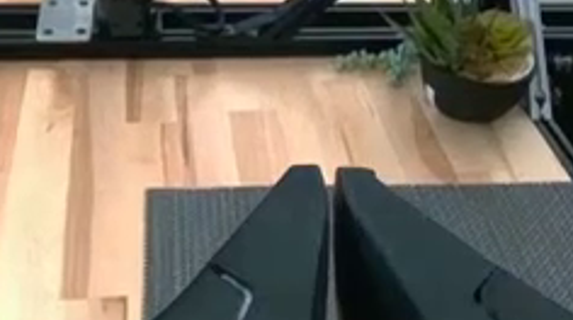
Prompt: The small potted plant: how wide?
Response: approximately 12.0 cm

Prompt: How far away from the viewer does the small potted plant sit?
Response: approximately 67.2 cm

